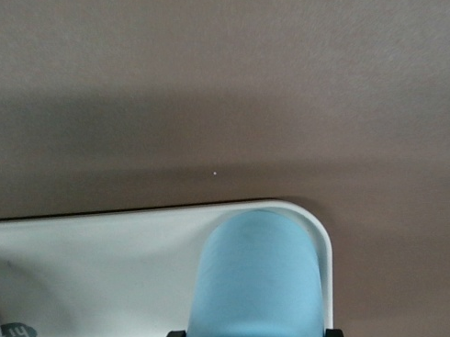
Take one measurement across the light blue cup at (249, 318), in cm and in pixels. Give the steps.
Actual span ≈ 5.6 cm
Edge pixels: (189, 318), (323, 318)
Apparent span = 323 − 189 = 134 px
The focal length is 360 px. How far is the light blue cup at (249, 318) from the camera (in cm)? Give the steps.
Depth = focal length × actual span / apparent span = 360 × 5.6 / 134 = 15.0 cm
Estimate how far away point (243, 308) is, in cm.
13.4
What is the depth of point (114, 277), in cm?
21.6
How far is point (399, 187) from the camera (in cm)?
20.8
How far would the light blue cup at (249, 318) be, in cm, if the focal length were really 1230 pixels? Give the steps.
Depth = focal length × actual span / apparent span = 1230 × 5.6 / 134 = 51.4 cm
